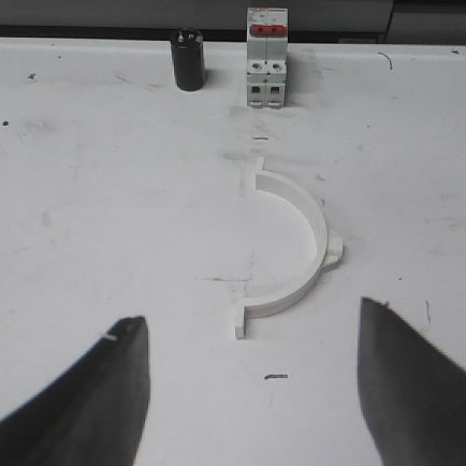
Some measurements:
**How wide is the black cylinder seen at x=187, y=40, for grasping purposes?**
2.7 cm

